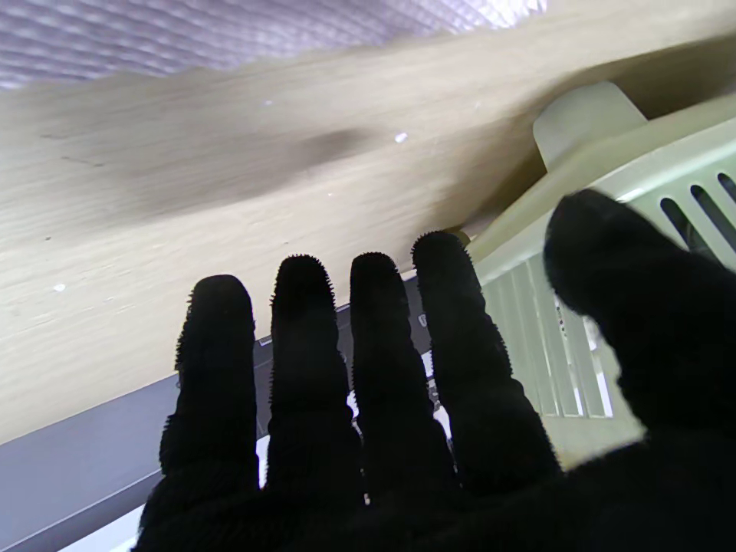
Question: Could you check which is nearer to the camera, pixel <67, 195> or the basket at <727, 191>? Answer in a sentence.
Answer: Of the two, pixel <67, 195> and the basket at <727, 191>, the one nearest the camera is pixel <67, 195>.

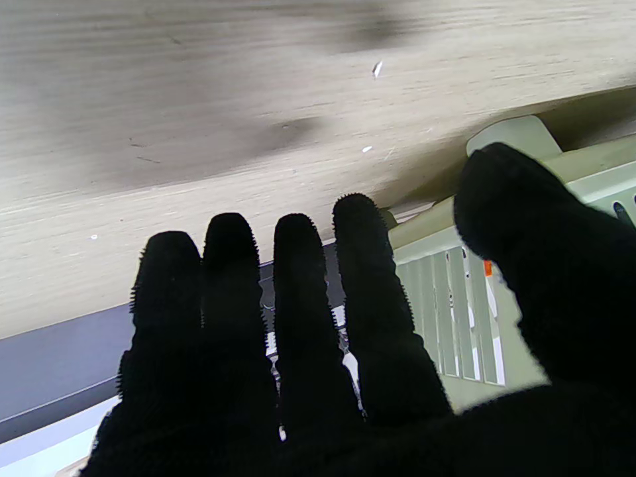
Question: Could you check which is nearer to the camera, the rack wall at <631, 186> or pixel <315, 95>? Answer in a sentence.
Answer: Of the two, the rack wall at <631, 186> and pixel <315, 95>, the one nearest the camera is pixel <315, 95>.

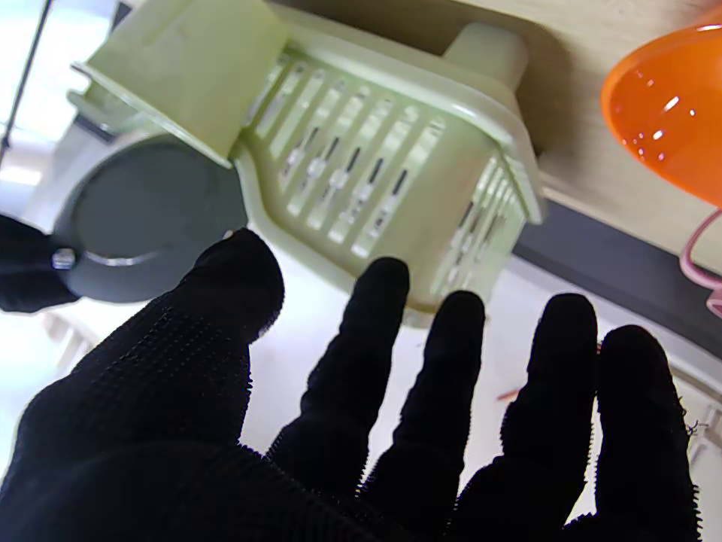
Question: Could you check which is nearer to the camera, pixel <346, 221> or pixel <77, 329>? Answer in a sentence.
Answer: Of the two, pixel <346, 221> and pixel <77, 329>, the one nearest the camera is pixel <346, 221>.

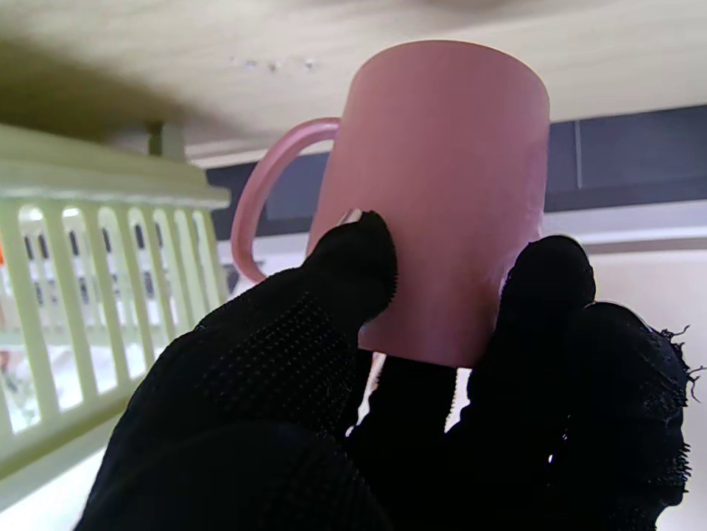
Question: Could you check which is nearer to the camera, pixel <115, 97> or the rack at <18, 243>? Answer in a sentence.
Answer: Of the two, pixel <115, 97> and the rack at <18, 243>, the one nearest the camera is the rack at <18, 243>.

